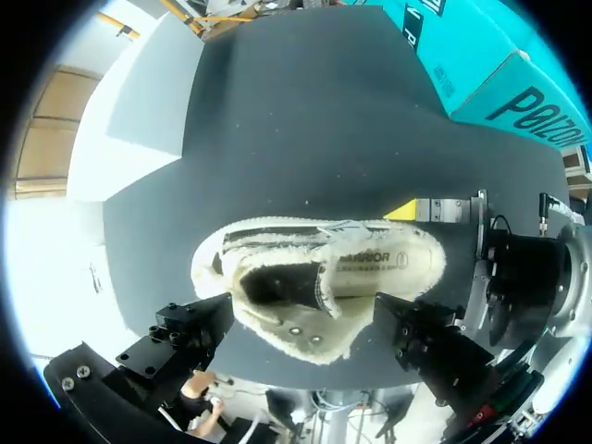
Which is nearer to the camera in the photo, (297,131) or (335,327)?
(335,327)

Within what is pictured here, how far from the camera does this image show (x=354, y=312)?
15.3 cm

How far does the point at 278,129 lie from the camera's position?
8.46 inches

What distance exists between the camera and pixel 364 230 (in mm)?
153

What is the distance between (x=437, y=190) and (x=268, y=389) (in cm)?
111.1

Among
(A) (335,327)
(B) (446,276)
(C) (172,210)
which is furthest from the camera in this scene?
(C) (172,210)

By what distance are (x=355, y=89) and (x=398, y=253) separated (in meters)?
0.198

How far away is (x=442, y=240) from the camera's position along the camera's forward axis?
7.14 inches

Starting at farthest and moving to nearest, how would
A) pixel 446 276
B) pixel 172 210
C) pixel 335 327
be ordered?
pixel 172 210, pixel 446 276, pixel 335 327

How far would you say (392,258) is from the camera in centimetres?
16.4

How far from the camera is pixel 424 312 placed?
68mm

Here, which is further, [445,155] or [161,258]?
[161,258]

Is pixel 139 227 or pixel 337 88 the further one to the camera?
pixel 139 227

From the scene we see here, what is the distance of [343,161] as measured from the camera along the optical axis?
0.201 metres

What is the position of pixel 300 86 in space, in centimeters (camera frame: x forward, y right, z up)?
(20.6, 0.0, 18.2)

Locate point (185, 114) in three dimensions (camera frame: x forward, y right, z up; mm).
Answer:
(245, -193, 189)

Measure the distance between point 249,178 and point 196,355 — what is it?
20.1cm

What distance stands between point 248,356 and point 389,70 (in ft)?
1.510

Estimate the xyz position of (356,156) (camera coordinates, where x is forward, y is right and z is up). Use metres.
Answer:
(0.198, 0.061, 0.077)

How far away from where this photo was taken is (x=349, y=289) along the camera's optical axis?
0.591 ft

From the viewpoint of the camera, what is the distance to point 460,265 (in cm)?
17.6

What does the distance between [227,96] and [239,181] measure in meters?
0.142

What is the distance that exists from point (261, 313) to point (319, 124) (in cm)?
20.4
